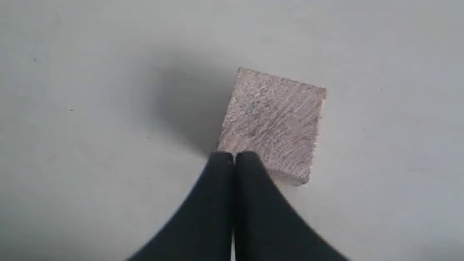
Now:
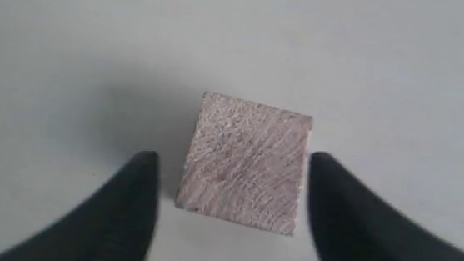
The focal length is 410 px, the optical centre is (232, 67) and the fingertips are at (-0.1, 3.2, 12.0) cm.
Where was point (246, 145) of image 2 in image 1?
[271, 109]
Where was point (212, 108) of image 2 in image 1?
[245, 81]
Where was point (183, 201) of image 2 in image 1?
[222, 150]
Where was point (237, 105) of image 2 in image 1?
[265, 79]
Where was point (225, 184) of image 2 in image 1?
[255, 139]
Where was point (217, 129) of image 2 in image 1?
[248, 97]
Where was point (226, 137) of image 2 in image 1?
[255, 103]
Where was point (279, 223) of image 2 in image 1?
[298, 169]
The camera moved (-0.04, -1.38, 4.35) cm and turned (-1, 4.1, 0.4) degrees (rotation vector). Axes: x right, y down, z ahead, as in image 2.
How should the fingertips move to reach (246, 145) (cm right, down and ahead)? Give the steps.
In image 1: (271, 109)
Lens distortion: small
Corrected for the turn = (271, 109) rotated by (1, -4.1, -0.4) degrees = (242, 101)
Parallax in y = 101 - 145 = -44 px
Pixels from centre = 101 - 67 = 34 px
Depth = (focal length * move down - pixels from centre * move ahead) / parallax = (410 * (-1.38) - 34 * 4.35) / (-44) = (-565.8 - 147.9) / (-44) = -713.7 / (-44) = 16.2 cm
Right of the camera = (x - centre x) * depth / focal length = (246 - 232) * 16.2 / 410 = 0.6 cm
Down from the camera = (y - centre y) * depth / focal length = (145 - 67) * 16.2 / 410 = 3.1 cm
Offset = (right, down, depth) - fingertips = (0.6, 3.1, 16.2) - (-0.1, 3.2, 12.0) = (0.7, -0.1, 4.2) cm
If I closed now, would that point be between the fingertips? no
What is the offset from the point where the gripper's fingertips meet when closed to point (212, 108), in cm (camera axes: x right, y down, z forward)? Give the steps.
In image 1: (245, 81)
Lens distortion: small
Corrected for the turn = (245, 81) rotated by (1, -4.1, -0.4) degrees = (216, 74)
Parallax in y = 74 - 108 = -34 px
Pixels from centre = 74 - 67 = 7 px
Depth = (focal length * move down - pixels from centre * move ahead) / parallax = (410 * (-1.38) - 7 * 4.35) / (-34) = (-565.8 - 30.45) / (-34) = -596.25 / (-34) = 17.5 cm
Right of the camera = (x - centre x) * depth / focal length = (212 - 232) * 17.5 / 410 = -0.9 cm
Down from the camera = (y - centre y) * depth / focal length = (108 - 67) * 17.5 / 410 = 1.8 cm
Offset = (right, down, depth) - fingertips = (-0.9, 1.8, 17.5) - (-0.1, 3.2, 12.0) = (-0.8, -1.4, 5.5) cm
If I closed now, would that point be between the fingertips? no
